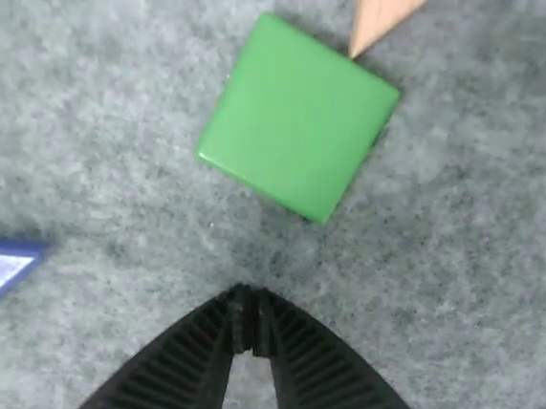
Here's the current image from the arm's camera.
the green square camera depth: 10 cm
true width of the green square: 3 cm
